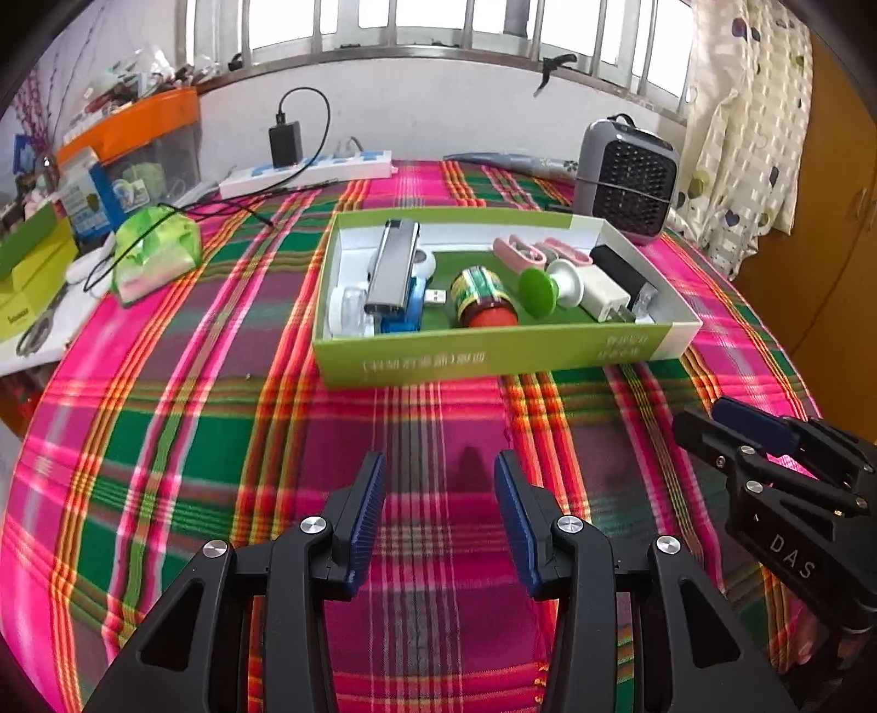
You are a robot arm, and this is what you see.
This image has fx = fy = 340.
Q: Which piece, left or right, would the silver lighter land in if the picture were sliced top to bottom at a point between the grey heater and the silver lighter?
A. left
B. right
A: A
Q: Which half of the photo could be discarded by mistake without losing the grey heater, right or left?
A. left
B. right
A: A
